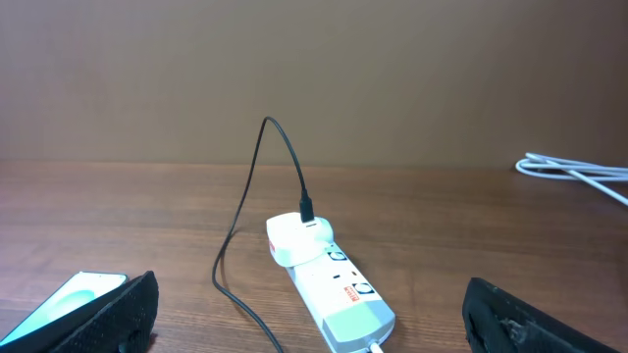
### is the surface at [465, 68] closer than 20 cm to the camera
no

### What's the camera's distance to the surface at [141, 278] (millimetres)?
That's 88 mm.

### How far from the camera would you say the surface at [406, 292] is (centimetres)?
33.9 cm or so.

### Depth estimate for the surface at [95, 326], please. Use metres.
That's 0.068 m.

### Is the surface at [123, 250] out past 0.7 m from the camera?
no

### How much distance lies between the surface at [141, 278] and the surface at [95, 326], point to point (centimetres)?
About 2.0 cm.

